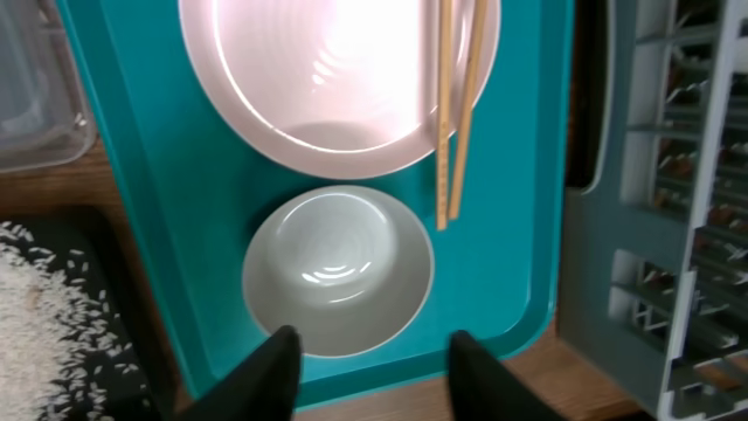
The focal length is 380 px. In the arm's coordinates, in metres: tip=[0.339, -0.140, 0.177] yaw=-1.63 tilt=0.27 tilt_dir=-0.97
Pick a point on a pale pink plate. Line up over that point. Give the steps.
Pale pink plate: pixel (316, 68)
Spot straight below the gripper: (320, 191)
Gap right in the image ~ 0.000 m
Gap up in the image ~ 0.076 m
Image right, in the arm's axes = (cos(yaw), sin(yaw)) = (cos(-1.63), sin(-1.63)) = (-0.059, -0.998)
Image up, in the arm's axes = (-sin(yaw), cos(yaw)) = (0.998, -0.059)
Move = gap right * image right + gap up * image up = 0.000 * (-0.059, -0.998) + 0.076 * (0.998, -0.059) = (0.076, -0.004) m
New position = tip + move = (0.339, -0.140) + (0.076, -0.004) = (0.415, -0.144) m
Length of the move = sqrt(0.076**2 + (-0.004)**2) = 0.076 m
Lined up before the move (within 0.02 m)? 0.076 >= 0.02, so no
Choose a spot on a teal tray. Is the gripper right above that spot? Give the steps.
Teal tray: pixel (203, 187)
Spot straight below the gripper: (320, 191)
Gap right in the image ~ -0.074 m
Gap up in the image ~ 0.002 m
Image right, in the arm's axes = (cos(yaw), sin(yaw)) = (cos(-1.63), sin(-1.63)) = (-0.059, -0.998)
Image up, in the arm's axes = (-sin(yaw), cos(yaw)) = (0.998, -0.059)
Move = gap right * image right + gap up * image up = -0.074 * (-0.059, -0.998) + 0.002 * (0.998, -0.059) = (0.006, 0.074) m
New position = tip + move = (0.339, -0.140) + (0.006, 0.074) = (0.345, -0.066) m
Length of the move = sqrt(0.006**2 + 0.074**2) = 0.074 m
Lined up (within 0.02 m)? 0.074 >= 0.02, so no
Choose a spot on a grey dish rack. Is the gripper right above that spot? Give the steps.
Grey dish rack: pixel (652, 296)
Spot straight below the gripper: (320, 191)
Gap right in the image ~ 0.219 m
Gap up in the image ~ -0.067 m
Image right, in the arm's axes = (cos(yaw), sin(yaw)) = (cos(-1.63), sin(-1.63)) = (-0.059, -0.998)
Image up, in the arm's axes = (-sin(yaw), cos(yaw)) = (0.998, -0.059)
Move = gap right * image right + gap up * image up = 0.219 * (-0.059, -0.998) + (-0.067) * (0.998, -0.059) = (-0.080, -0.215) m
New position = tip + move = (0.339, -0.140) + (-0.080, -0.215) = (0.259, -0.355) m
Length of the move = sqrt((-0.080)**2 + (-0.215)**2) = 0.229 m
Lined up (within 0.02 m)? 0.229 >= 0.02, so no
